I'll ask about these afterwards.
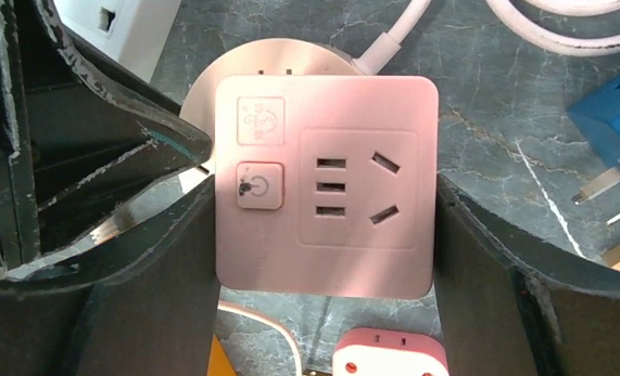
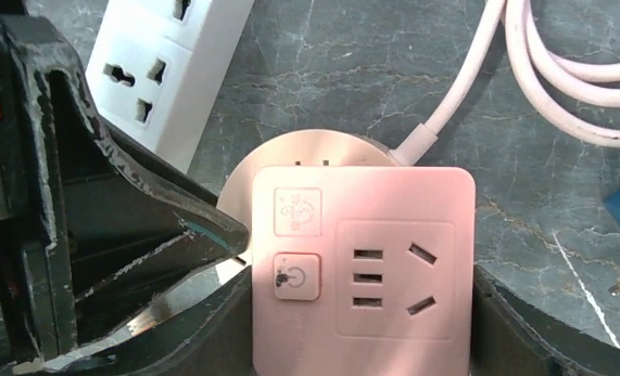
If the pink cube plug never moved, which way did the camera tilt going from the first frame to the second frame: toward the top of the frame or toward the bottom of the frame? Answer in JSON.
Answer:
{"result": "toward the top of the frame"}
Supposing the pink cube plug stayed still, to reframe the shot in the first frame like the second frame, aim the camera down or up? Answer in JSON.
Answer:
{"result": "up"}
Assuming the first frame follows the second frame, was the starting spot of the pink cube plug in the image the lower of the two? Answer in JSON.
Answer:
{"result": "yes"}
